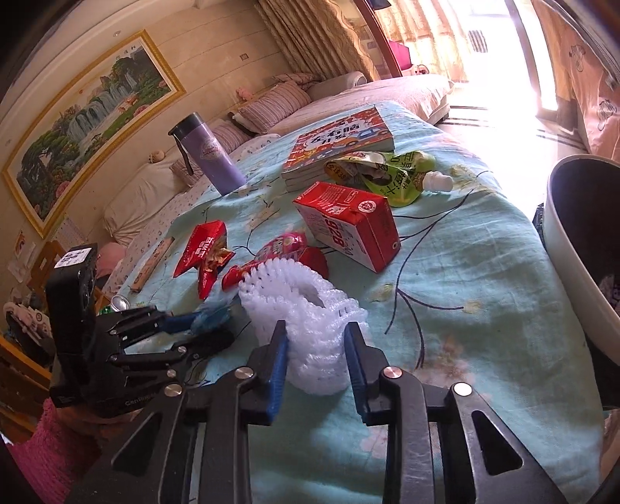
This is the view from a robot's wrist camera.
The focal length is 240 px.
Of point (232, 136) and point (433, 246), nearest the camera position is point (433, 246).
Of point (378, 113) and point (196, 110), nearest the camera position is point (378, 113).
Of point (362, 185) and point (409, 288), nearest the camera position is point (409, 288).
